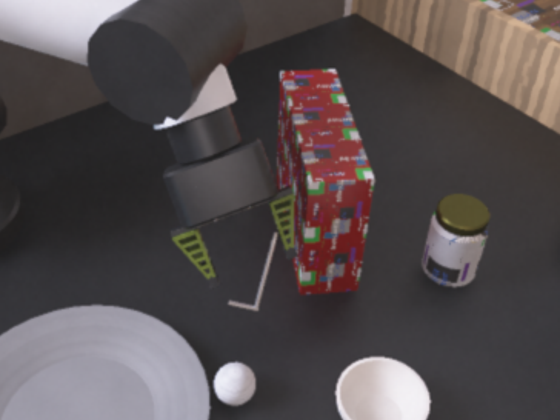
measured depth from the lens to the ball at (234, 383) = 71 centimeters
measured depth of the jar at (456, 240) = 81 centimeters
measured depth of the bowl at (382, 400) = 74 centimeters
